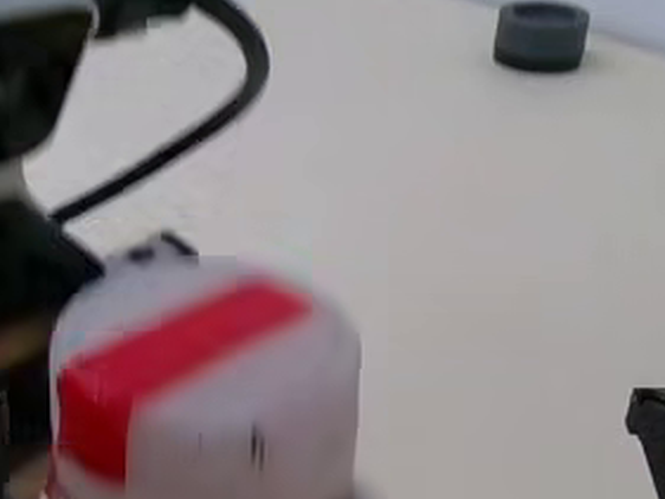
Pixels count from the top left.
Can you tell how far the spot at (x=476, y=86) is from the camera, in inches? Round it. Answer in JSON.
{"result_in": 24}

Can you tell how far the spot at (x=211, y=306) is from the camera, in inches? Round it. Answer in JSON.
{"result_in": 5}

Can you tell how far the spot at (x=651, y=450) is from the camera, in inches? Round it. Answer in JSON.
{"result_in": 4}

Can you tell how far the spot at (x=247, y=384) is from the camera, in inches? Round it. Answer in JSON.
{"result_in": 4}

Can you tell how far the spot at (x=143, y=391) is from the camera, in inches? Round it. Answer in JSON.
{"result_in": 4}

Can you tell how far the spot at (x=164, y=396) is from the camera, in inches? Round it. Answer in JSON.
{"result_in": 4}

